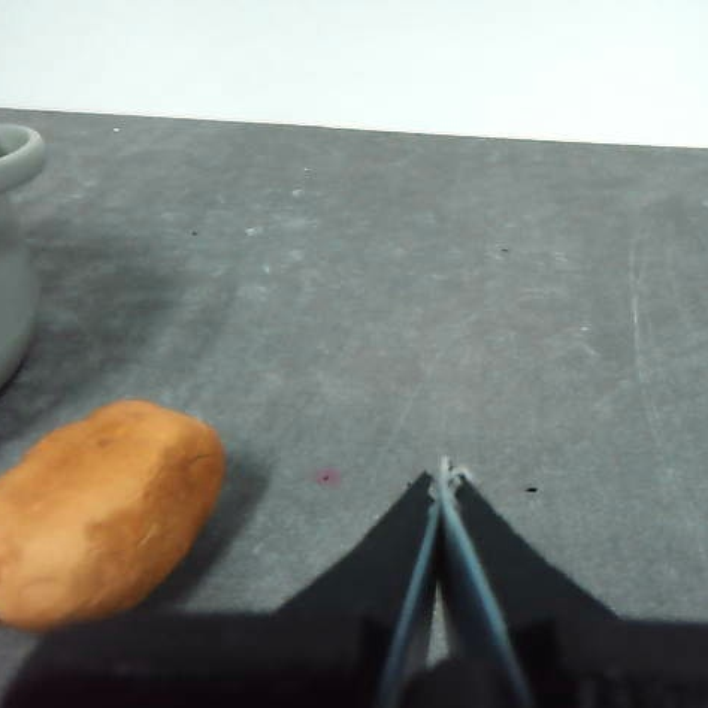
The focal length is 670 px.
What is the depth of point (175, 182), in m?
0.567
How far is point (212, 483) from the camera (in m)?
0.252
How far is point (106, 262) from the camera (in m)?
0.445
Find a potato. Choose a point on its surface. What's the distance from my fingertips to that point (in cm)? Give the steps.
Where the fingertips would meet: at (447, 486), depth ≈ 13.4 cm
Potato: at (79, 531), depth ≈ 20.5 cm
Ahead = object depth − fingertip depth = 20.5 − 13.4 = 7.1 cm
Right of the fingertips ≈ -11.1 cm
Down from the fingertips ≈ 2.7 cm
Distance = √(ahead² + right² + down²) = √(7.1² + (-11.1)² + 2.7²) = 13.5 cm
